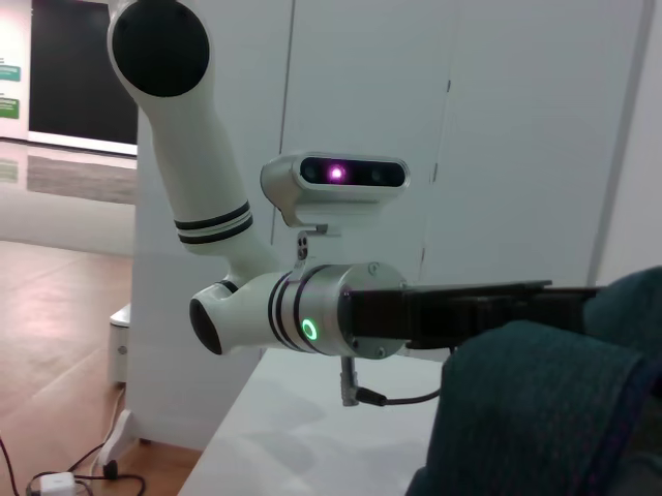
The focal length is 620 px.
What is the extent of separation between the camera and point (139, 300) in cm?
166.3

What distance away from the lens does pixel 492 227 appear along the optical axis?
1.332m

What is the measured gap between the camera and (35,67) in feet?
17.621

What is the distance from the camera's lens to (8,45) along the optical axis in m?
5.332

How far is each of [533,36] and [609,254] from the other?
0.444 metres

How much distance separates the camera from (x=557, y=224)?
4.268 ft

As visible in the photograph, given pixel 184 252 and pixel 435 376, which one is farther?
pixel 184 252

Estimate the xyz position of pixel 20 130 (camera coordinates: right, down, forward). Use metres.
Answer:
(-2.787, -1.052, 5.545)

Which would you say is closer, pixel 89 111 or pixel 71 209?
pixel 71 209

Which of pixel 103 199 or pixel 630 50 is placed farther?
pixel 103 199

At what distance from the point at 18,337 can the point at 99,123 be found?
133.52 inches

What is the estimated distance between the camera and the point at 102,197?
4.725m

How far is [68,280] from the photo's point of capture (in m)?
3.167

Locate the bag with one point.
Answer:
(559, 413)

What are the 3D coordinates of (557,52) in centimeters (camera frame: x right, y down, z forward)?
(41.8, -38.0, 120.7)

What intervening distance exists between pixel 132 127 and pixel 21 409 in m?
3.821

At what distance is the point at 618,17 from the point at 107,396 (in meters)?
1.845

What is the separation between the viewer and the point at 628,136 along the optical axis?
1198 mm
